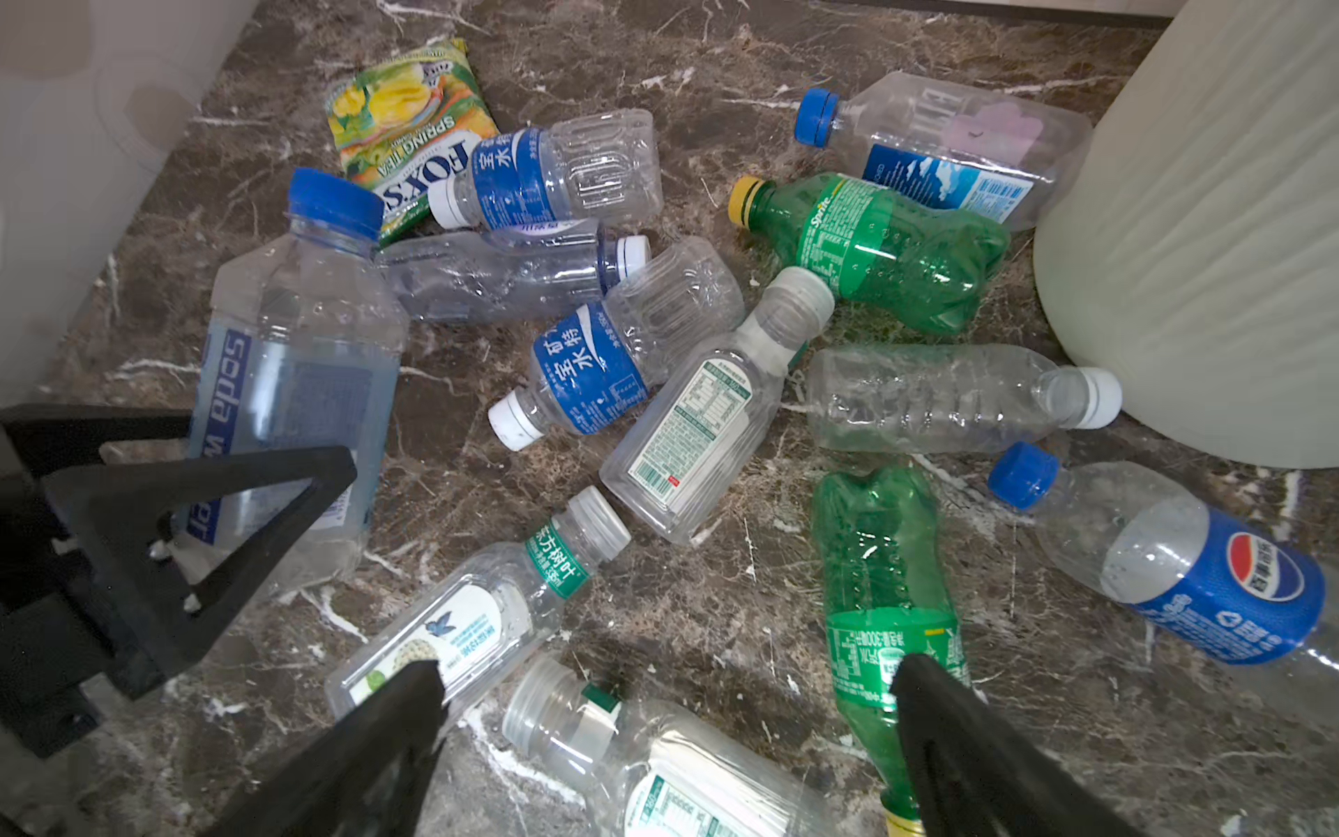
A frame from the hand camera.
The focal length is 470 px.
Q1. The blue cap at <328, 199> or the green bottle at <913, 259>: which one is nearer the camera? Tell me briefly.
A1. The closer one is the blue cap.

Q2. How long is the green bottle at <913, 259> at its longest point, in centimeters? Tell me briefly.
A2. It measures roughly 15.8 centimeters.

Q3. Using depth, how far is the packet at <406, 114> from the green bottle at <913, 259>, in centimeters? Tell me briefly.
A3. Around 39.2 centimeters.

